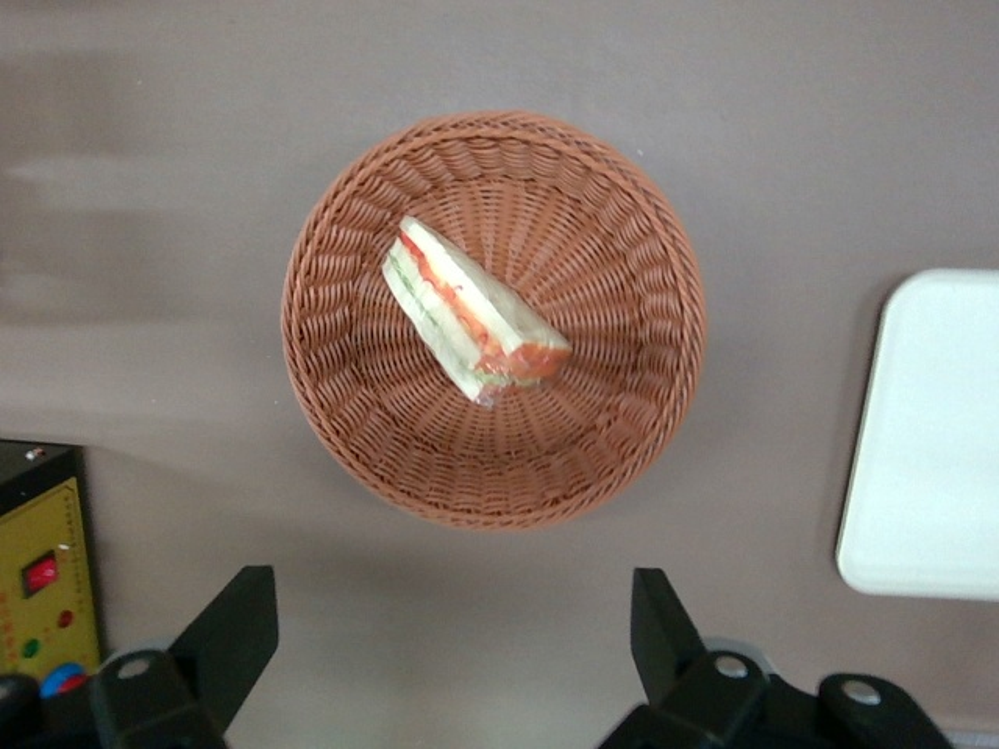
Question: Judging by the image, how wide do you think the basket is? (Unit: m) Tell me briefly.
Answer: For the basket, the width is 0.290 meters.

Question: What's the camera's distance to the plastic-wrapped sandwich? (Unit: m) Answer in a sentence.
Answer: Judging by eye, the plastic-wrapped sandwich is 0.348 meters from the camera.

